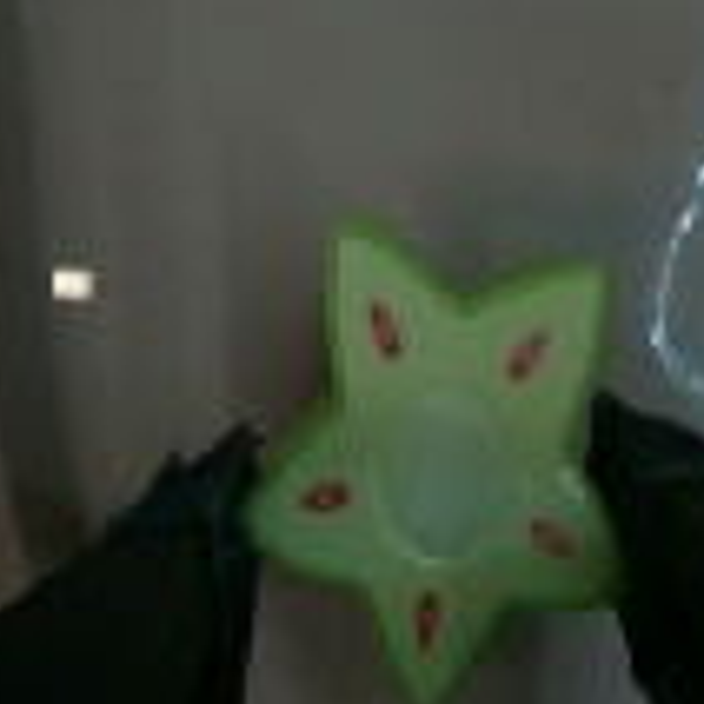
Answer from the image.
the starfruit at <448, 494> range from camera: 0.13 metres
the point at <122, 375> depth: 0.17 metres
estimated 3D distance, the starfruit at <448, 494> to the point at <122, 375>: 0.07 metres
